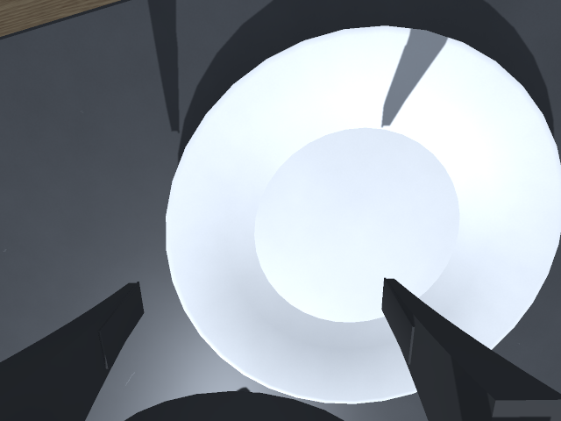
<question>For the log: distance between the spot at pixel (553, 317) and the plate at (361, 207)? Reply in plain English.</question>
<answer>A straight line from the spot at pixel (553, 317) to the plate at (361, 207) would be 166 mm long.</answer>
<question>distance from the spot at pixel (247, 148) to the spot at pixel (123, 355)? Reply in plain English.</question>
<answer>A string stretched from the spot at pixel (247, 148) to the spot at pixel (123, 355) would measure 168 mm.</answer>
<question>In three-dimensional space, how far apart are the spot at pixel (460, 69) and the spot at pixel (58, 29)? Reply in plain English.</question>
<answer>In the real scene, the spot at pixel (460, 69) and the spot at pixel (58, 29) are separated by 205 mm, point to point.</answer>
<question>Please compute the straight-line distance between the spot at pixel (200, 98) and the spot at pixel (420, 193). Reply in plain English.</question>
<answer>Taking depth into account, the spot at pixel (200, 98) and the spot at pixel (420, 193) are 139 mm apart.</answer>
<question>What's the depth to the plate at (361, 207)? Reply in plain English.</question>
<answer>From the lens, the plate at (361, 207) is about 208 mm away.</answer>
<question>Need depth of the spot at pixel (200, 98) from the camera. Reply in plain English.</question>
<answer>In this image, the depth of the spot at pixel (200, 98) is roughly 189 mm.</answer>
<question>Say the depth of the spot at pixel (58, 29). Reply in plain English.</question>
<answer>From the viewpoint of this photo, the spot at pixel (58, 29) is 177 mm away.</answer>
